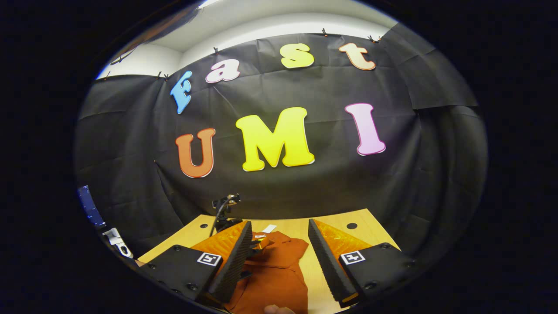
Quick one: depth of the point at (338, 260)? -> 2.5 inches
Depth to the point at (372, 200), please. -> 25.1 inches
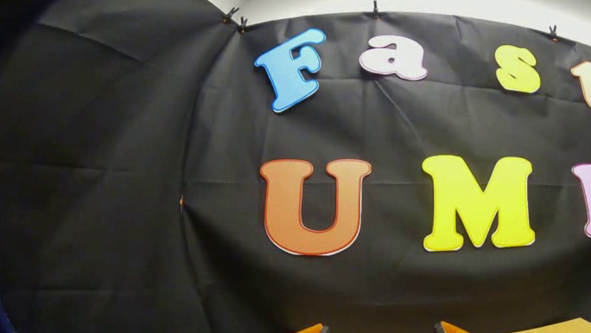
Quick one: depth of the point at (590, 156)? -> 20.9 inches
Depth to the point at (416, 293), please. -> 24.2 inches
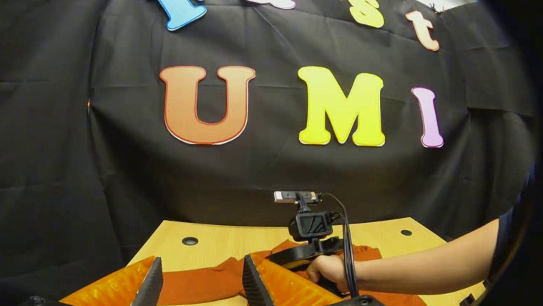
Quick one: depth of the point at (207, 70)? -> 27.9 inches
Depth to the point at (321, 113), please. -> 30.3 inches
